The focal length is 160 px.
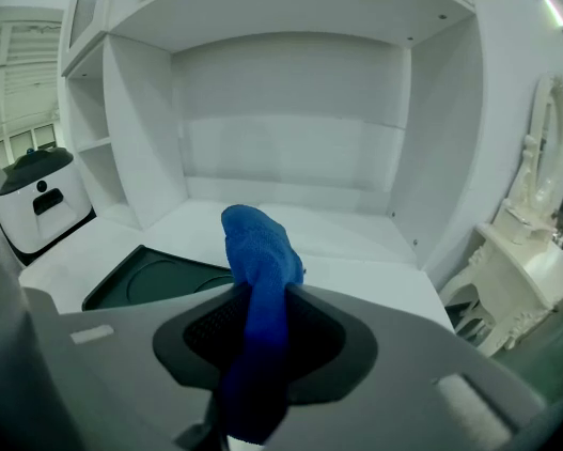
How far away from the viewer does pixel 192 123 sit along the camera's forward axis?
1.384ft

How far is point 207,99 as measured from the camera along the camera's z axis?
37.5 centimetres

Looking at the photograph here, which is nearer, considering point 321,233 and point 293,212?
point 321,233

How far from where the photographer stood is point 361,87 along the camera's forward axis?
309mm

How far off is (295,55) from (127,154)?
49.7 centimetres

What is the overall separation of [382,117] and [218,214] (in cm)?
54.6

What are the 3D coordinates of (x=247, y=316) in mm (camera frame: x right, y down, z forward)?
(-22, 63, 103)

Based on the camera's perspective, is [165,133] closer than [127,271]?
No

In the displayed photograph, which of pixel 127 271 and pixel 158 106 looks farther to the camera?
pixel 158 106

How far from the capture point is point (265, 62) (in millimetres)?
302

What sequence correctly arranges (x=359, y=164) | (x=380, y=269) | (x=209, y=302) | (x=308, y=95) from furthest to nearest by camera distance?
(x=359, y=164)
(x=308, y=95)
(x=380, y=269)
(x=209, y=302)

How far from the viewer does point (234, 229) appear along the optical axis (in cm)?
13.3

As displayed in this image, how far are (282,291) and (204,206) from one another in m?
0.47

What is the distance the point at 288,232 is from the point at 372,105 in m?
0.41

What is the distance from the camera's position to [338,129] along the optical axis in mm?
384

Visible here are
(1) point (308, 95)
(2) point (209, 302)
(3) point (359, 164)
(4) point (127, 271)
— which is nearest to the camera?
(2) point (209, 302)

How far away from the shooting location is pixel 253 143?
1.441 ft

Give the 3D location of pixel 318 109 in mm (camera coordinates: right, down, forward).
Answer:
(105, -306, 362)

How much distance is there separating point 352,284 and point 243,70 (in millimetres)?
584

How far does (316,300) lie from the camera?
0.273 feet

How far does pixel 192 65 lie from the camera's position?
308mm

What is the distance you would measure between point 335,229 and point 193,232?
0.36 meters

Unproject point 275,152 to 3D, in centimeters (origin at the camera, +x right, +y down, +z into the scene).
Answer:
(-1.8, -21.6, 44.5)
